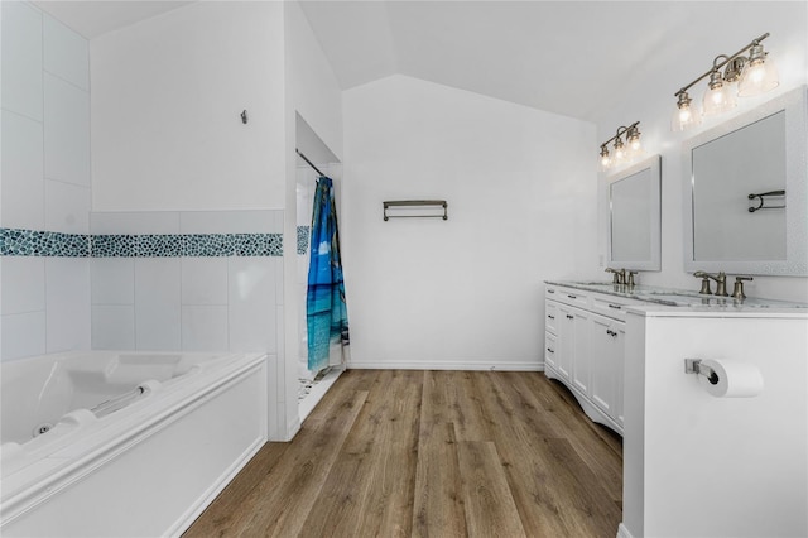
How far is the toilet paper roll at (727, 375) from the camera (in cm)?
110.0
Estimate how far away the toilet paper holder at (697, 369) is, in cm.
118.0
